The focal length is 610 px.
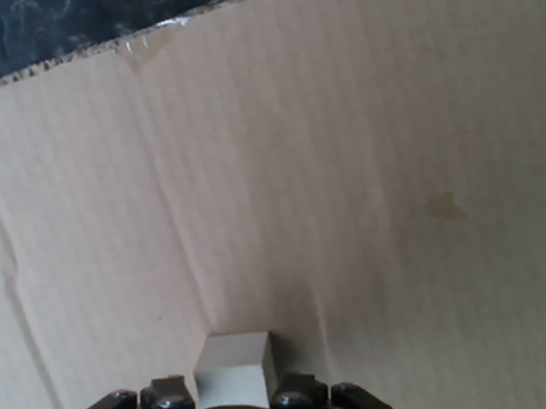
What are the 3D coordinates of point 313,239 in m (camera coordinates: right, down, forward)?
(0.017, 0.015, 0.267)

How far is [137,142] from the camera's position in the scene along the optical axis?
26.4 centimetres

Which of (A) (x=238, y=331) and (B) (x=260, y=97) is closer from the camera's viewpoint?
(B) (x=260, y=97)

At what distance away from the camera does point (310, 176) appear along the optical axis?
260 millimetres

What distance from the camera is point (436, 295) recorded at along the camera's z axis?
0.269 meters

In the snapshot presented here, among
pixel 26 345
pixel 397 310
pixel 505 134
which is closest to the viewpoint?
pixel 505 134

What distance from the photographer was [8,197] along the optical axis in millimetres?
275

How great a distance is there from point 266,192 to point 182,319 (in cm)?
7.3

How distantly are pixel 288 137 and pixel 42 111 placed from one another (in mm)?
107

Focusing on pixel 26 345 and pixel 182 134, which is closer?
pixel 182 134

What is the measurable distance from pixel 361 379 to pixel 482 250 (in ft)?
0.262

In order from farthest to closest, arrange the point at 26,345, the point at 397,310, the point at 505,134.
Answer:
the point at 26,345
the point at 397,310
the point at 505,134

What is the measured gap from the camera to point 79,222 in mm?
275

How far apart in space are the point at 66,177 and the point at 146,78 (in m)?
0.058

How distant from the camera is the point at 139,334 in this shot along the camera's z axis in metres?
0.287

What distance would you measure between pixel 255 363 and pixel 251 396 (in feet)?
0.038

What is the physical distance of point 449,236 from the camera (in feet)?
0.857

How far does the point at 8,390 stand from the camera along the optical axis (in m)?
0.302

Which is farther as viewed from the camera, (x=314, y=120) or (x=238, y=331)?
(x=238, y=331)

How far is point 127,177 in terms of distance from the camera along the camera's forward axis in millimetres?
268

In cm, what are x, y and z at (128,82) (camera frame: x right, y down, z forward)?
(-6.1, -5.1, 25.8)

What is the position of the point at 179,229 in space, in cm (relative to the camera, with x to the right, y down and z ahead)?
(-4.2, 1.1, 27.2)

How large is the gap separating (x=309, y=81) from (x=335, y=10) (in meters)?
0.029
